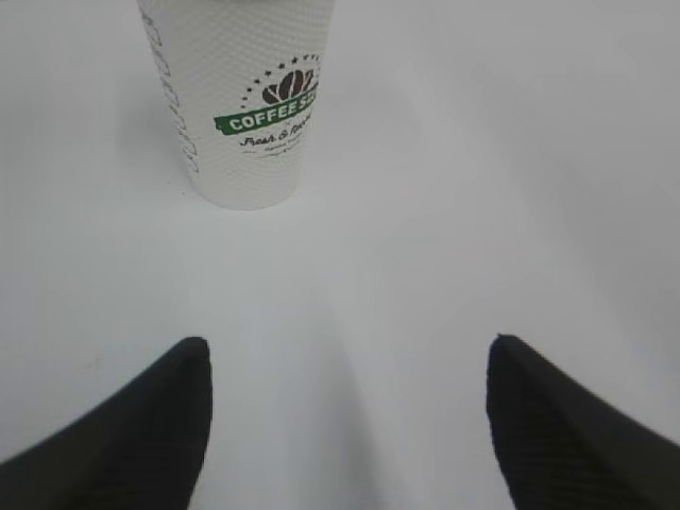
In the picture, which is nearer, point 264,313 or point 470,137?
point 264,313

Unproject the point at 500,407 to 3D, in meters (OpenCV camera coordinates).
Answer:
(0.034, 0.036, 0.110)

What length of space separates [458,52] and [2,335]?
1.128 ft

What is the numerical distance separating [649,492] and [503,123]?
1.000 feet

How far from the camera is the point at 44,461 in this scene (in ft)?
0.236

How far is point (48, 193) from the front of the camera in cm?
25.7

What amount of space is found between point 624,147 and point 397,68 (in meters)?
0.158

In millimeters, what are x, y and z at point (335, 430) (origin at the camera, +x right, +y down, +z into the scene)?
(-2, 71, 194)

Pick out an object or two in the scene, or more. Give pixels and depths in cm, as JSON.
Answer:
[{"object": "cup", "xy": [239, 106], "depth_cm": 20.9}]

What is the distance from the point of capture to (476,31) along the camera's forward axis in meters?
0.425

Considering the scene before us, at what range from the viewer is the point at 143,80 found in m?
0.329

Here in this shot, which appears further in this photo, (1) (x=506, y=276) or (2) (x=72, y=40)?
(2) (x=72, y=40)

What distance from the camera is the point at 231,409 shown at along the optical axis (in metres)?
0.195

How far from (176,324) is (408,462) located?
0.348 feet

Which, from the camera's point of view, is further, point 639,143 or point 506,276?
point 639,143

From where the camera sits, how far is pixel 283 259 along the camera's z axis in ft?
0.809

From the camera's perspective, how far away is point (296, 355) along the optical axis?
21.3 cm

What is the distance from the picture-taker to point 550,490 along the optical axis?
0.290 ft
